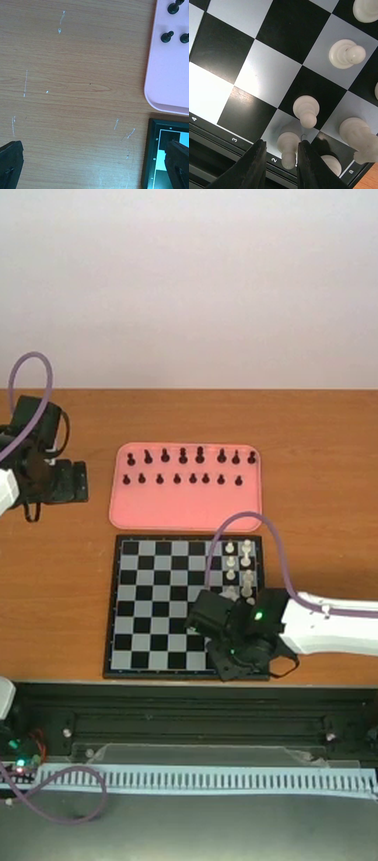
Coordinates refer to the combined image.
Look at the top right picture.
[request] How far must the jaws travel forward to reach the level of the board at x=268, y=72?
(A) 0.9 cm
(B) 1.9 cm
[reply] B
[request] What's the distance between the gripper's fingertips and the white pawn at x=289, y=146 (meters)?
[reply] 0.004 m
